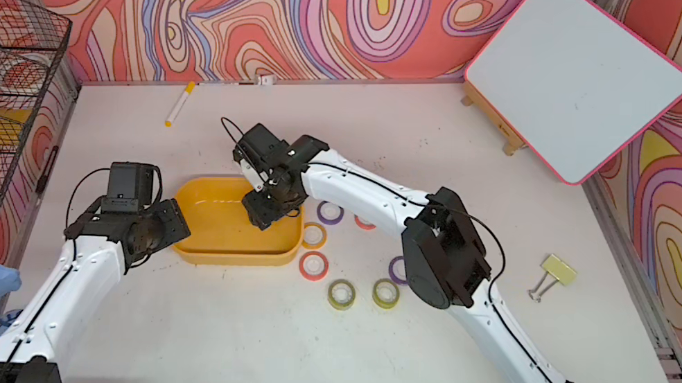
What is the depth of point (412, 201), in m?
0.62
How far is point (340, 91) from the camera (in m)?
1.25
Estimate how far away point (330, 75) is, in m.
1.26
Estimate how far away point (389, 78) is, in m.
1.26
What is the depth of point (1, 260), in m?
0.98
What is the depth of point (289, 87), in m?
1.23
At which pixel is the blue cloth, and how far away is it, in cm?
(2, 280), 67.0 cm
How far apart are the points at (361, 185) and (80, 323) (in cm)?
36.3
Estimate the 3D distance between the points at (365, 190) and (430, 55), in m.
0.65
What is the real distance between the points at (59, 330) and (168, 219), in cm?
32.6
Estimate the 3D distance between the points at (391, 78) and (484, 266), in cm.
69.2
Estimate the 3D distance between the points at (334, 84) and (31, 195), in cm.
72.6
